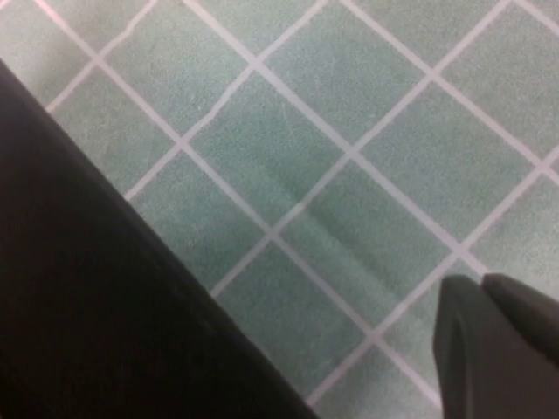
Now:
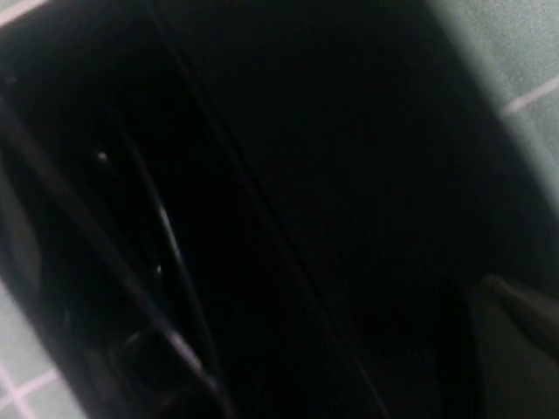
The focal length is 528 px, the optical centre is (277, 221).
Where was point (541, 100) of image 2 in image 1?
[310, 203]
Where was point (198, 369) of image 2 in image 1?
out of view
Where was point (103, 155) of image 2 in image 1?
out of view
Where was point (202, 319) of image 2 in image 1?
out of view
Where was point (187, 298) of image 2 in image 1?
out of view
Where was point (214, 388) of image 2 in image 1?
out of view
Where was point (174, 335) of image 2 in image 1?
out of view
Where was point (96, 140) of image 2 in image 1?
out of view
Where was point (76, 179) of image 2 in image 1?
out of view
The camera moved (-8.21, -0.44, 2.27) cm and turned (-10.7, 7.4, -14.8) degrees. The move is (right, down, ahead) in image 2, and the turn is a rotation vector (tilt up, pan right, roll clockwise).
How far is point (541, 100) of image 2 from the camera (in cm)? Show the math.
In image 1: (310, 203)
Lens distortion: small
Without the rotation = (310, 203) rotated by (10.7, -7.4, 14.8) degrees = (259, 104)
Shift in x = 259 - 541 = -282 px
Pixels from centre = 259 - 277 = -18 px
Depth = (focal length · move right - pixels from centre · move ahead) / shift = (528 · (-8.21) - (-18) · 2.27) / (-282) = (-4334.88 - (-40.86)) / (-282) = -4294.02 / (-282) = 15.2 cm
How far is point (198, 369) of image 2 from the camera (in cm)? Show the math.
In image 1: out of view, so can't triangulate
Estimated depth ≈ 15.8 cm
